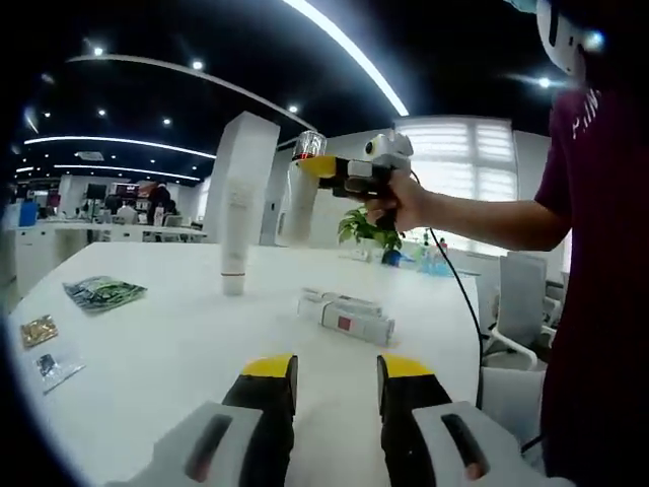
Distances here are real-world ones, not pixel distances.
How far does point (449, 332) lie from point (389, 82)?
2.374 m

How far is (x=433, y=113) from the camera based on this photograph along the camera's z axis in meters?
2.221

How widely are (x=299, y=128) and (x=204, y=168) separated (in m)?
3.321

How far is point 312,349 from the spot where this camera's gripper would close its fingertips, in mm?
85

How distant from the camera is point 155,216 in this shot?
223.2 cm

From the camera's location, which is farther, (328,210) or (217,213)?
(328,210)

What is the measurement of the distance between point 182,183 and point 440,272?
6710 millimetres

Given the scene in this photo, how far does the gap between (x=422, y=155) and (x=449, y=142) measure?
0.424m

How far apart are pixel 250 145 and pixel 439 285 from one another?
2945mm

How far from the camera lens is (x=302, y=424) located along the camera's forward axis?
0.327ft

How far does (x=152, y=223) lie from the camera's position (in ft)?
7.412

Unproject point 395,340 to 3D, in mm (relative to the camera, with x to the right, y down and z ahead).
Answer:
(74, 99, 236)

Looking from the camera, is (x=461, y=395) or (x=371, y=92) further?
(x=371, y=92)

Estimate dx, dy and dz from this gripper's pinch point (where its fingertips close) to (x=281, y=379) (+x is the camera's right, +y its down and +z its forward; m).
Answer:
(-0.021, 0.004, -0.042)

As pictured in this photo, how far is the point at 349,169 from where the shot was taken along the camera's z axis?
0.862 ft

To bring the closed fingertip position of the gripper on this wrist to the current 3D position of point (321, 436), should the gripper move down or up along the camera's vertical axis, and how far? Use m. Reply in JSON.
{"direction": "down", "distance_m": 0.052}

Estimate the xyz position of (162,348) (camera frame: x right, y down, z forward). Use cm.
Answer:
(-15.0, 8.0, 13.1)

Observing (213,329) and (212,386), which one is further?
(213,329)

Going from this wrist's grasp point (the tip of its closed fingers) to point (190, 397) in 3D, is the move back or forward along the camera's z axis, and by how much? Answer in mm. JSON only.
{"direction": "back", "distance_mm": 30}

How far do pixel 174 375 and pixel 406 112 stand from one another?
2.899 m

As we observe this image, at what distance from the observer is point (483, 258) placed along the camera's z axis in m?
1.967

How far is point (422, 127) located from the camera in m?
2.337

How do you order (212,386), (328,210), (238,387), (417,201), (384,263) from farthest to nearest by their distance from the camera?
(328,210), (384,263), (417,201), (212,386), (238,387)

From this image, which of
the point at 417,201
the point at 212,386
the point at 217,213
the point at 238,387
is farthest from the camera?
the point at 217,213

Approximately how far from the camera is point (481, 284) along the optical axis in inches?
77.67

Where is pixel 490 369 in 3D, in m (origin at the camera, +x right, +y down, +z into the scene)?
(0.240, 0.172, 0.231)

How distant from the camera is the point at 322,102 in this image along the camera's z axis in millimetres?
2465
